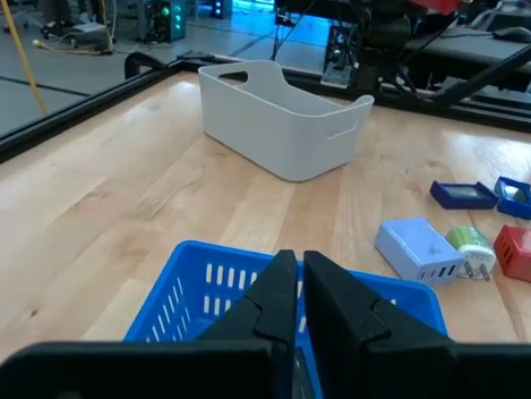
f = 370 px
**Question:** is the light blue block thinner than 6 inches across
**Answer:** Yes

